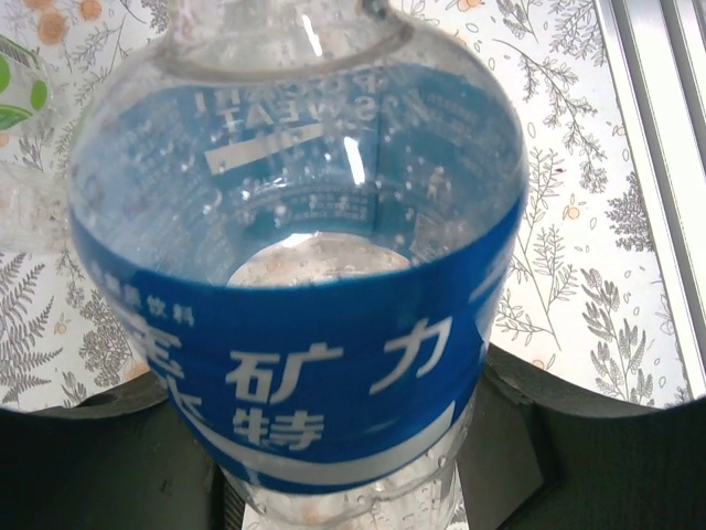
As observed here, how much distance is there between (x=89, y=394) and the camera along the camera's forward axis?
345mm

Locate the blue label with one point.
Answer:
(298, 331)

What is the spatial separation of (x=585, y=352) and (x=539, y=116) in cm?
16.5

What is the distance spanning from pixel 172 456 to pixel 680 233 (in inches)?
12.95

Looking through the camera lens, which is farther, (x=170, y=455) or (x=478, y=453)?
(x=478, y=453)

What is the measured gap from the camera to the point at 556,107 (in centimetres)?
29.9

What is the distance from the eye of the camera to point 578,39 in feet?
0.980

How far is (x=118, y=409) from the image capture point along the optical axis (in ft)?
0.226

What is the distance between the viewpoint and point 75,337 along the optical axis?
13.78 inches

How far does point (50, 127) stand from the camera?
0.365 metres

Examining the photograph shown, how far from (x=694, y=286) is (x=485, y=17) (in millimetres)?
233

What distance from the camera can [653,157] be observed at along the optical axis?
28.7cm

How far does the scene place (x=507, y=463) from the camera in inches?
3.18

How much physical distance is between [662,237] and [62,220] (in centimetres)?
45.4

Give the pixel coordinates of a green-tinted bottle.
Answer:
(13, 94)

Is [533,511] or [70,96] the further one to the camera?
[70,96]

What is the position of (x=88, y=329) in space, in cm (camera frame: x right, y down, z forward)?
(-21.1, 5.2, 34.9)

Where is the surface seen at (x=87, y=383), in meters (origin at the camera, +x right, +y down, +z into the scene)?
(-0.211, 0.095, 0.346)

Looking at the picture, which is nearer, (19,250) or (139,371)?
(139,371)
